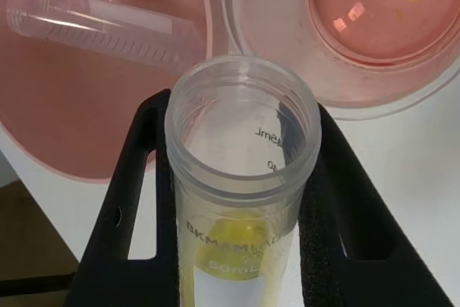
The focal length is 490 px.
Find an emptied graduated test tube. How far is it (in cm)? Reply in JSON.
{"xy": [56, 14], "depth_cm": 27.1}
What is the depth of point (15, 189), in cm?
156.6
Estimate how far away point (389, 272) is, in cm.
7.4
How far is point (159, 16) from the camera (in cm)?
26.7
